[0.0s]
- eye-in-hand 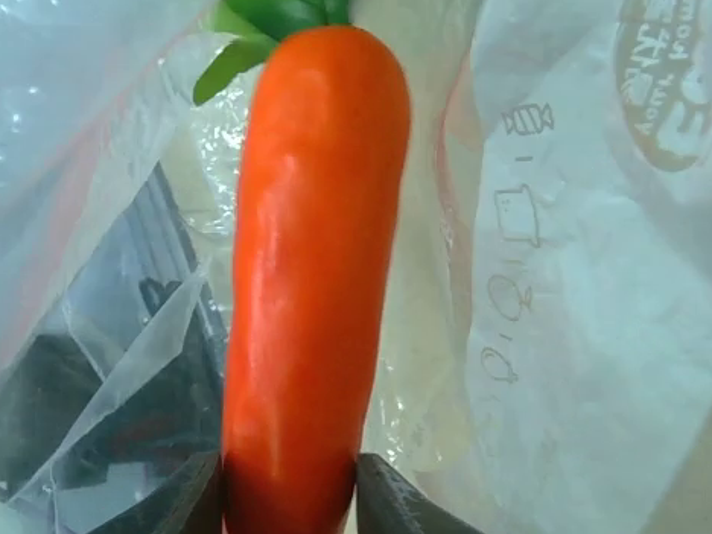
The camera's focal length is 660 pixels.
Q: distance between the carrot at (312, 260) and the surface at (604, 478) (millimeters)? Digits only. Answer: 154
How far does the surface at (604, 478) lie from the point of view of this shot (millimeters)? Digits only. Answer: 218
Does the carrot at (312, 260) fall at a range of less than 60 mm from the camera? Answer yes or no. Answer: no
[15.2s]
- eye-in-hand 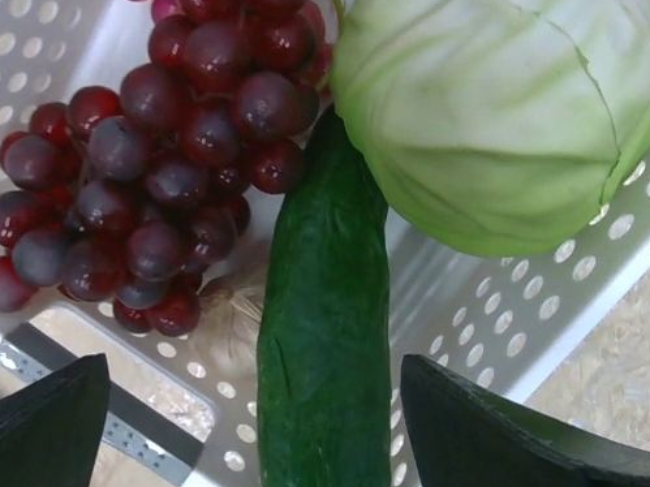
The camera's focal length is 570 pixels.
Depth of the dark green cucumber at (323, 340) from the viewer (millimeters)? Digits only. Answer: 178
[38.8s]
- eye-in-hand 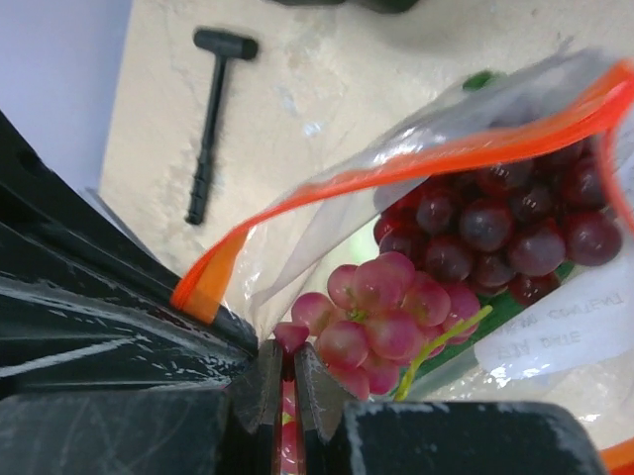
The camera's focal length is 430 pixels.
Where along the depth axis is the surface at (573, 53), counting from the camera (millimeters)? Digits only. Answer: 253
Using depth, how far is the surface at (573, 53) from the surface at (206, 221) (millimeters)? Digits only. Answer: 366
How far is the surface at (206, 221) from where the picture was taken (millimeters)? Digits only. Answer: 482
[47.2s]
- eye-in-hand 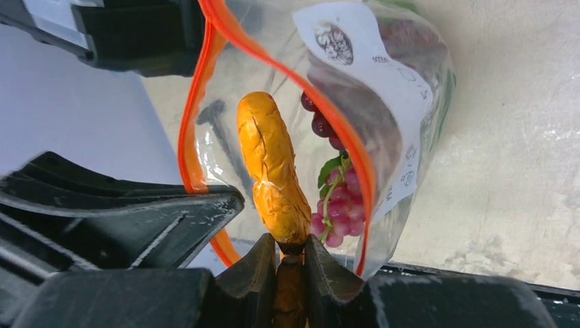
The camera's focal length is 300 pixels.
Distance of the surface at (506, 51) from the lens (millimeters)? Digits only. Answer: 250
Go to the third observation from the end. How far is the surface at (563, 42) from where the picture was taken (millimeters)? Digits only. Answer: 130
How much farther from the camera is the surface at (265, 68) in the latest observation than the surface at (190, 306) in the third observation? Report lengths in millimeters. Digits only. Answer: 300
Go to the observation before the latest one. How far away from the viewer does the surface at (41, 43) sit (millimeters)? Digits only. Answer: 486
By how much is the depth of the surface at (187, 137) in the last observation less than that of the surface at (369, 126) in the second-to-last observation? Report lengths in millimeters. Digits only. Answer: 185
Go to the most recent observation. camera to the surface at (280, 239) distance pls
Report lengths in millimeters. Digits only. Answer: 118
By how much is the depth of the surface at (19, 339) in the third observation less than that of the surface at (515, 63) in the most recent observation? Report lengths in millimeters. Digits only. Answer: 142
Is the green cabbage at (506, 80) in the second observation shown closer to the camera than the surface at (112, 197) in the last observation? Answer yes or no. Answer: yes
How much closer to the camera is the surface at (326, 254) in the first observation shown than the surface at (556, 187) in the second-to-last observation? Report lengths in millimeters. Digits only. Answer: 61
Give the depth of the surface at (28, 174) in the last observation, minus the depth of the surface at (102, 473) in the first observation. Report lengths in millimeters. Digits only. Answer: -217
